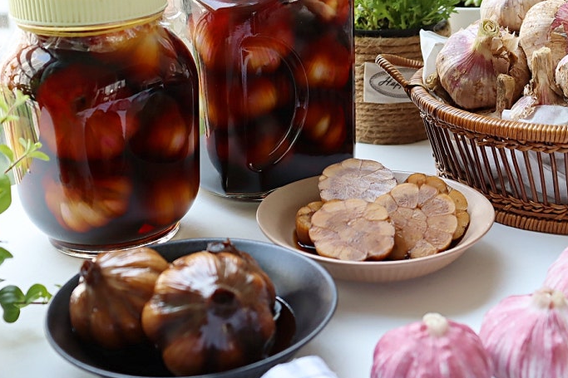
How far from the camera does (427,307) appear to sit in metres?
0.65

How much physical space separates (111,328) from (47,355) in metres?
0.10

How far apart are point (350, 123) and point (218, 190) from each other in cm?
15

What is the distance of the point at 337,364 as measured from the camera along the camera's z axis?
58 centimetres

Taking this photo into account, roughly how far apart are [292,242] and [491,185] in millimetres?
208

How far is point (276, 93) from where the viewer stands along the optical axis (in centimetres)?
78

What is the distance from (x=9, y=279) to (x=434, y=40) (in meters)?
0.48

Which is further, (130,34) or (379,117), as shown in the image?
(379,117)

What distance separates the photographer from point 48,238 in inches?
31.2

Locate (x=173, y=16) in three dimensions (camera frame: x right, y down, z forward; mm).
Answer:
(-105, -164, 775)

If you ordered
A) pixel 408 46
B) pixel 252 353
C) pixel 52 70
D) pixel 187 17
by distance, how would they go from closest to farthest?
pixel 252 353 → pixel 52 70 → pixel 187 17 → pixel 408 46

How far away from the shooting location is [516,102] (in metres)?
0.78

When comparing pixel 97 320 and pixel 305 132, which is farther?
pixel 305 132

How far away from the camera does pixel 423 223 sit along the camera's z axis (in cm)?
69

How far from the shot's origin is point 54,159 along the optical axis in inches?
26.8

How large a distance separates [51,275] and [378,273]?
288 mm

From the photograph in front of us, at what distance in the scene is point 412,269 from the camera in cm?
64

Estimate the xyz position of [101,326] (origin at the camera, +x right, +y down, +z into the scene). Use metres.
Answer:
(-0.12, 0.09, 0.54)

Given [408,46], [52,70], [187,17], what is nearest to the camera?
[52,70]

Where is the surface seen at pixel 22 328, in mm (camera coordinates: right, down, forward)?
(-201, 107, 641)

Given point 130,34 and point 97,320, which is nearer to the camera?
point 97,320

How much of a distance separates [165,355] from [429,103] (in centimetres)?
38

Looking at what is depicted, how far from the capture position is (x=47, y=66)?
26.0 inches
